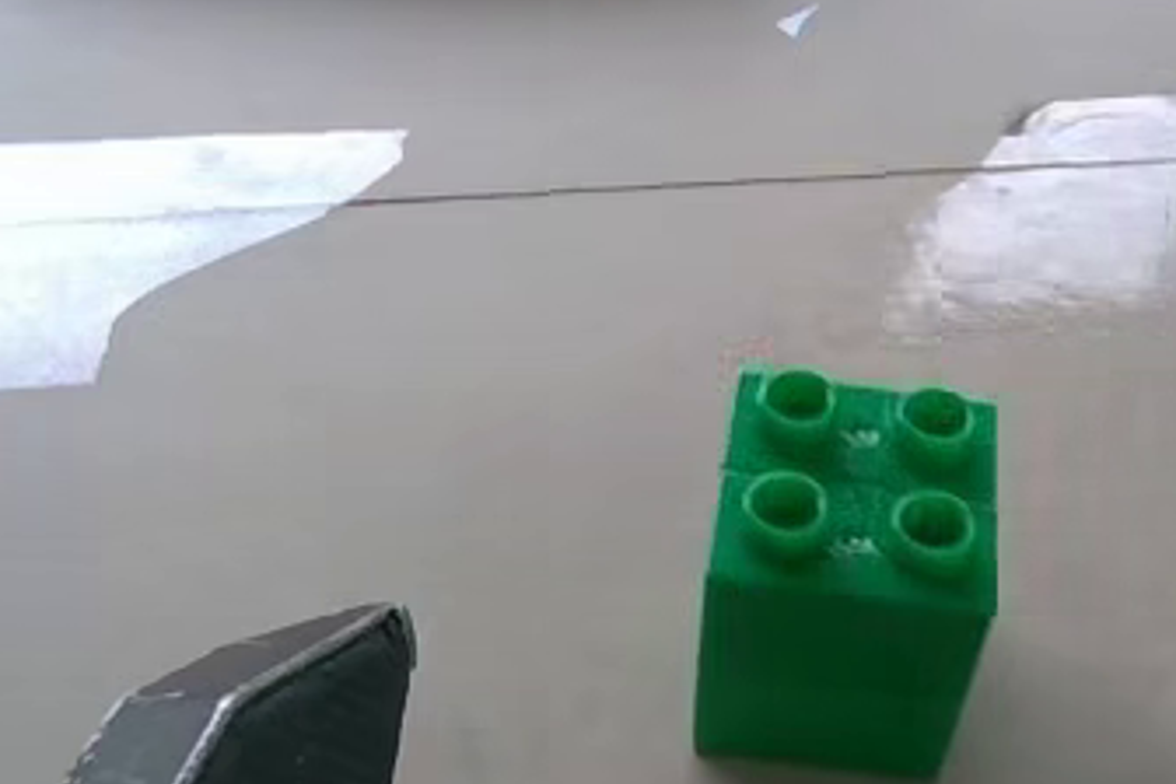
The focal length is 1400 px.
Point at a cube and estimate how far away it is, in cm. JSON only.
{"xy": [845, 593], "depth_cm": 13.9}
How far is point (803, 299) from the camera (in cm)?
21.9
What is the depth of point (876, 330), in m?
0.216
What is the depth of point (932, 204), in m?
0.236
